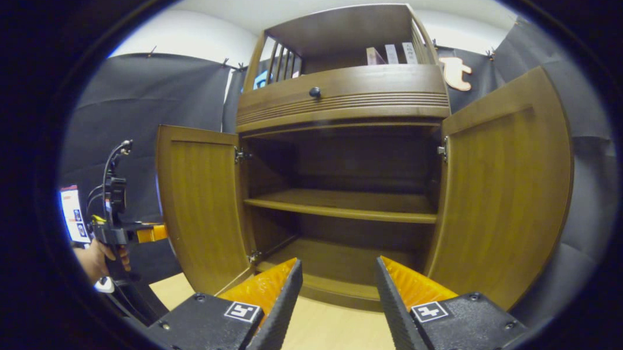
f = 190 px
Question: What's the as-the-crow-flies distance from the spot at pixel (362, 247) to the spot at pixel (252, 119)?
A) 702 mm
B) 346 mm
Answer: A

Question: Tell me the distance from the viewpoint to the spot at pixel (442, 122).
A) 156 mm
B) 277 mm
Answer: B

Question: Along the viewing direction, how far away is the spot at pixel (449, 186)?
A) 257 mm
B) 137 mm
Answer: A

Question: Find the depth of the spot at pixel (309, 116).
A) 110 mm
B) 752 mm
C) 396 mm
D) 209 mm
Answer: C

